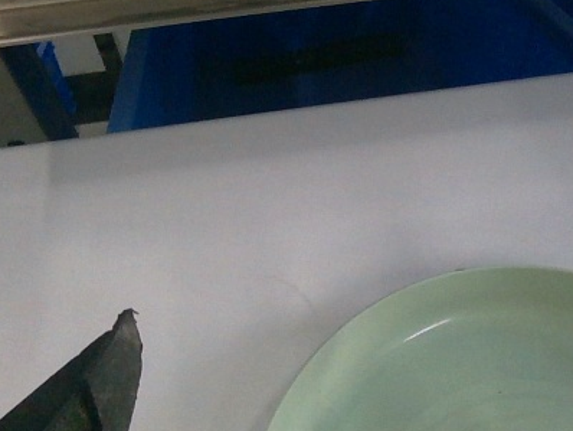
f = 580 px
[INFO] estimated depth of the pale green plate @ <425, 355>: 20.1 centimetres
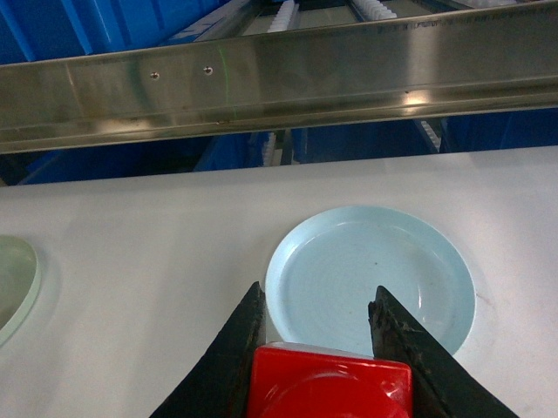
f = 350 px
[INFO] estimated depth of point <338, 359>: 7.0 centimetres
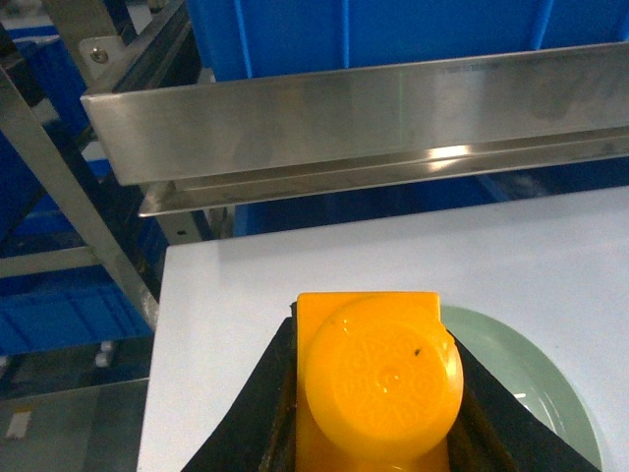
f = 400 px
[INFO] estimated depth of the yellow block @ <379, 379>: 6.6 centimetres
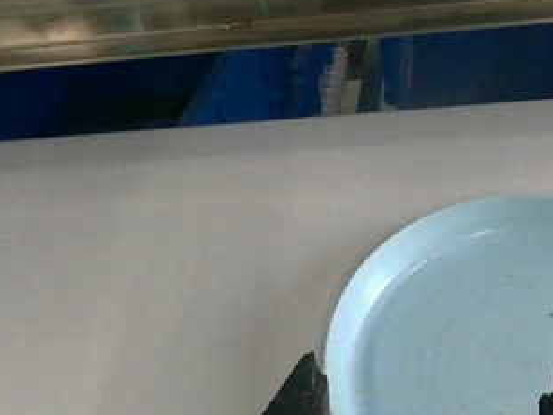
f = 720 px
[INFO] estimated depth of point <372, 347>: 34.1 centimetres
